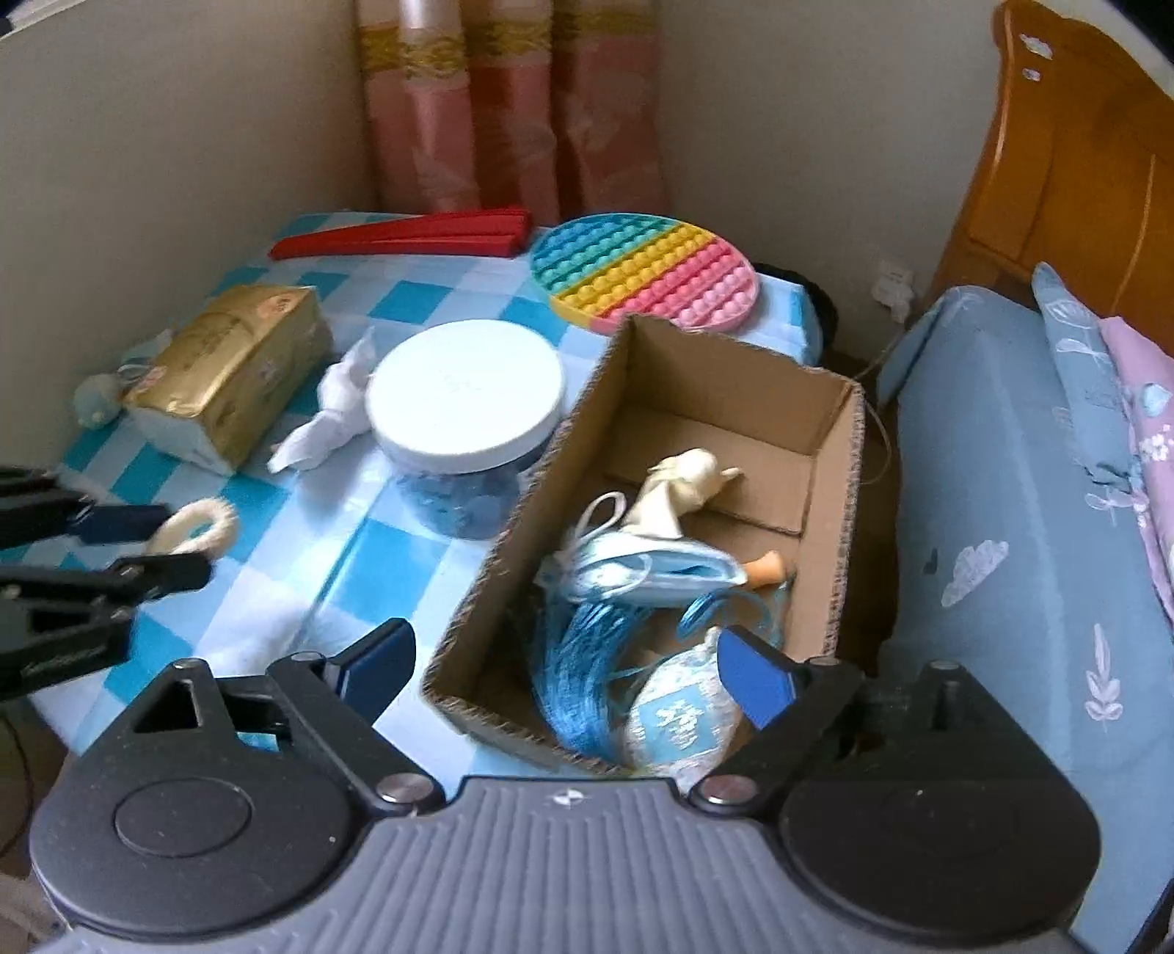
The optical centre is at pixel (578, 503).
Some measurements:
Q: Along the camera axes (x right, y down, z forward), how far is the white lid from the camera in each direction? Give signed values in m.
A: (-0.050, -0.053, 0.261)
